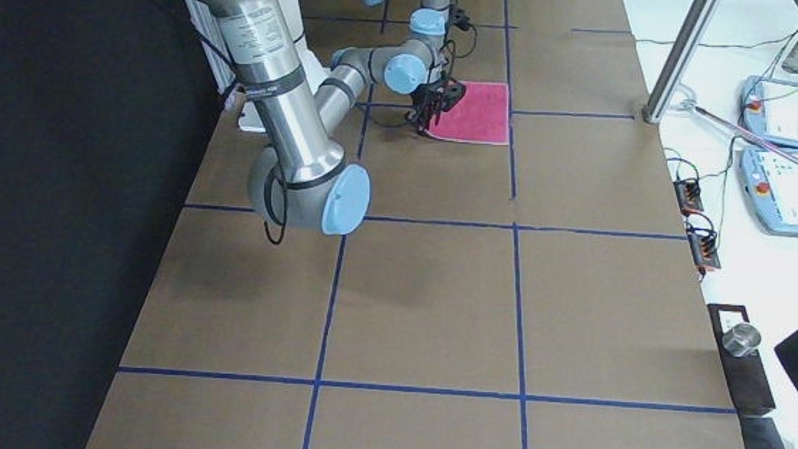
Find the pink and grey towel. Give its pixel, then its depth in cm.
(480, 114), 144.8 cm
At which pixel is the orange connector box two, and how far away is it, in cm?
(702, 240), 129.0 cm
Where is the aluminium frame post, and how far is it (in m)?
(679, 58), 1.264 m
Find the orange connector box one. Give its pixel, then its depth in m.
(689, 193), 1.374 m
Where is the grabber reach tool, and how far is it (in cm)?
(682, 98), 163.1 cm
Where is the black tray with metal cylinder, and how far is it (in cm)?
(747, 375), 106.7 cm
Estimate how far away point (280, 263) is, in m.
1.180
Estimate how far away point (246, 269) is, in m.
1.164
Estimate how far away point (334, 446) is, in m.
0.954
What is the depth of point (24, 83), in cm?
82.6
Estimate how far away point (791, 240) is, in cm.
133.8
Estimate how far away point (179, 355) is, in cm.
105.2
